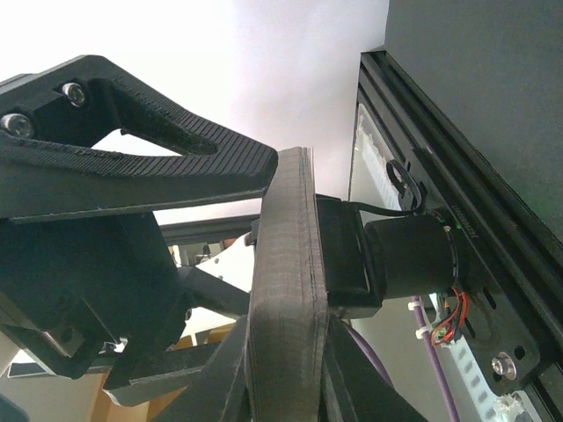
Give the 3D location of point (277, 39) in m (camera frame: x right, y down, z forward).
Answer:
(0.000, -0.228, 0.451)

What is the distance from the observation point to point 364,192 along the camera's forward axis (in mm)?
528

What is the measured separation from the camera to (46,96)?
110 mm

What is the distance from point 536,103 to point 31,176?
0.742 feet

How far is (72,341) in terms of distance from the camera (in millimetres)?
127

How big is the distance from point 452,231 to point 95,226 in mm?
230

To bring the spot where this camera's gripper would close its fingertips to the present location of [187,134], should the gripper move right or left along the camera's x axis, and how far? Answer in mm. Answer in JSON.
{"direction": "left", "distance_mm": 32}

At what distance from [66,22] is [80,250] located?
437 mm

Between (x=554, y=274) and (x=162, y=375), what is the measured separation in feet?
0.693

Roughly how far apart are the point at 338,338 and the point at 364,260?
17.0 centimetres

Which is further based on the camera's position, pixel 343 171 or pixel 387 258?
pixel 343 171

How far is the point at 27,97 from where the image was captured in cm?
10.7

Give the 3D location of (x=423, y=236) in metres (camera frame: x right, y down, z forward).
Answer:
(0.106, 0.017, 0.249)

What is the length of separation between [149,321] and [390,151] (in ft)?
1.104

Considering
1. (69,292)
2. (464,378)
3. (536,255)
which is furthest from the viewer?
(464,378)

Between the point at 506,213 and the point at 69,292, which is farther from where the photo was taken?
the point at 506,213

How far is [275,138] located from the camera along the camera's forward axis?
0.570 m

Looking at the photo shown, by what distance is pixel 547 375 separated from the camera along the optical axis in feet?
0.631

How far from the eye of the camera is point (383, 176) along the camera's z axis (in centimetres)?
43.0

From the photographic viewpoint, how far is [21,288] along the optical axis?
4.15 inches

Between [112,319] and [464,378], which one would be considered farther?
[464,378]

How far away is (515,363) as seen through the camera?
0.672 feet

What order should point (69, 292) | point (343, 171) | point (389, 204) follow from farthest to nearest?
point (343, 171)
point (389, 204)
point (69, 292)

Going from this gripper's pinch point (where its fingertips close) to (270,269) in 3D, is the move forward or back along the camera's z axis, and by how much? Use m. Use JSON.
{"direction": "back", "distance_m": 0.026}

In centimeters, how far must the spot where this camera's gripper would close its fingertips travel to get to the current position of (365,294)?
14.9

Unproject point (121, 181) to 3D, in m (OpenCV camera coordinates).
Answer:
(-0.041, -0.008, 0.091)

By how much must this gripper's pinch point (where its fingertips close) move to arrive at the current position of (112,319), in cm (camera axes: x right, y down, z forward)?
(-6.8, 0.9, 3.8)
